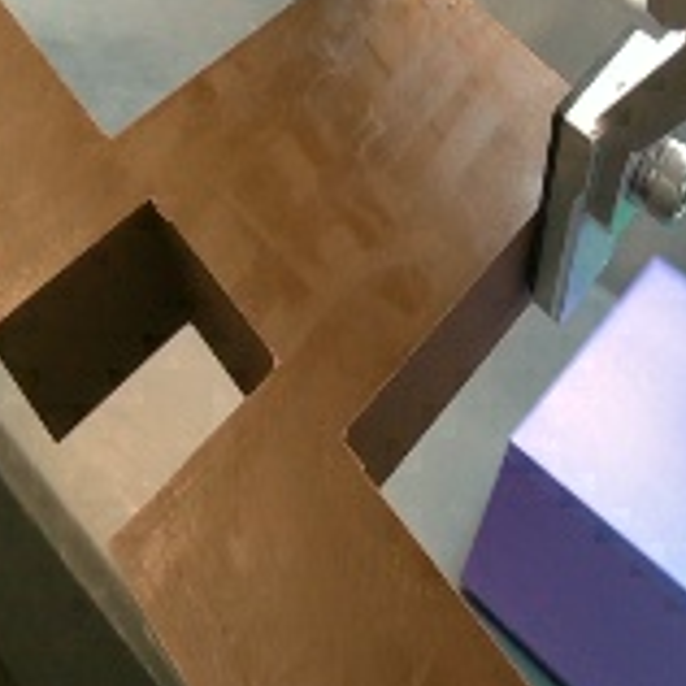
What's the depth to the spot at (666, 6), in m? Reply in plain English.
Along the camera's viewing axis, the spot at (666, 6) is 0.101 m out.
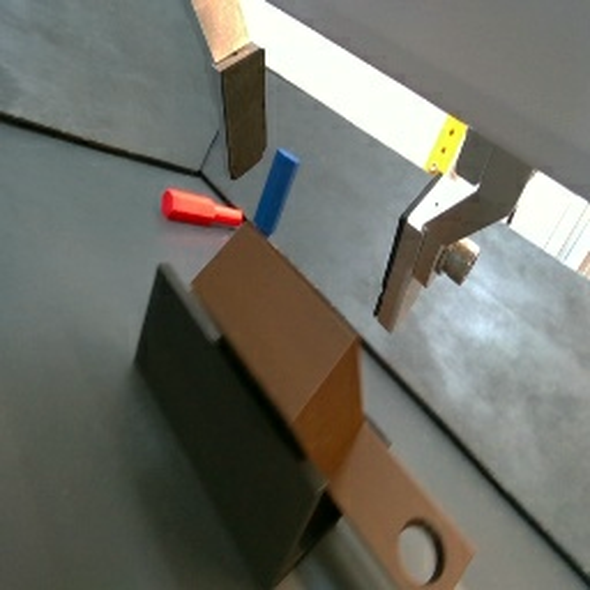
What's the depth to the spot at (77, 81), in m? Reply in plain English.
Along the camera's viewing axis, the spot at (77, 81) is 0.391 m out.
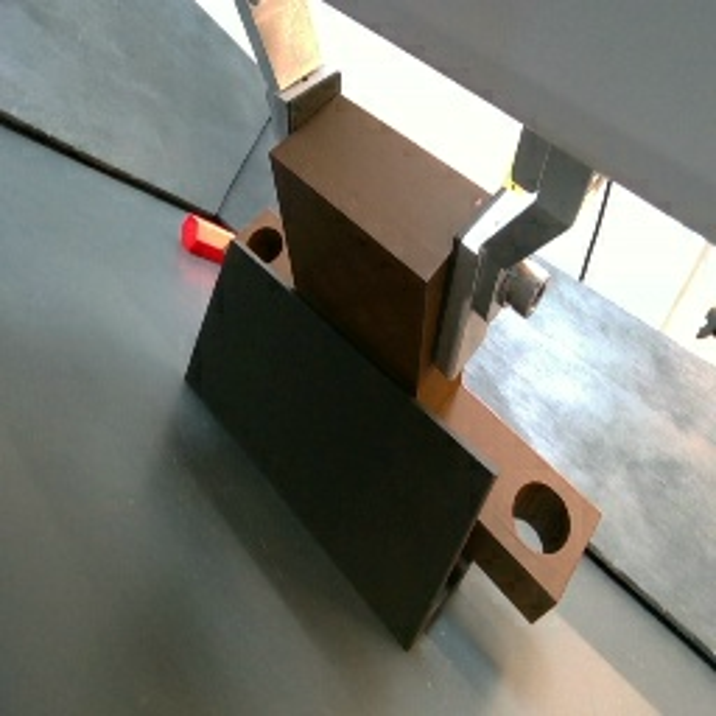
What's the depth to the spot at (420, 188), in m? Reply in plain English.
Along the camera's viewing axis, the spot at (420, 188) is 0.122 m out.
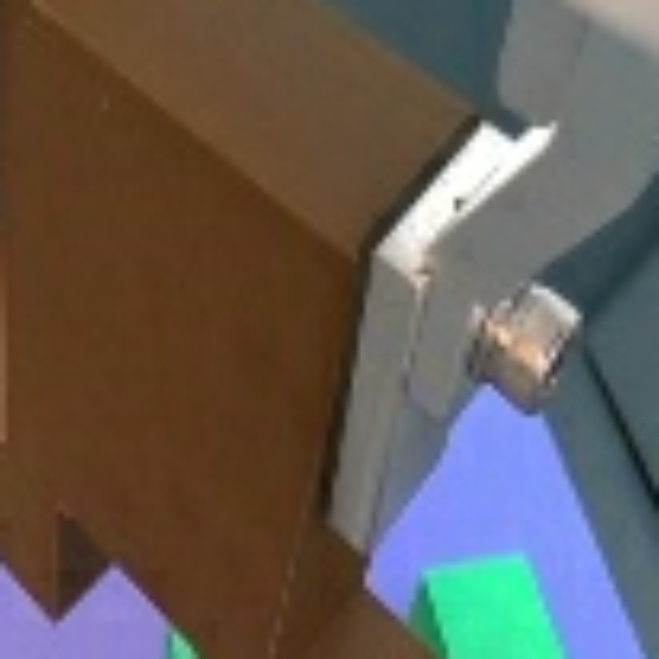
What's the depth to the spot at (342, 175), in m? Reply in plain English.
Along the camera's viewing axis, the spot at (342, 175) is 0.117 m out.
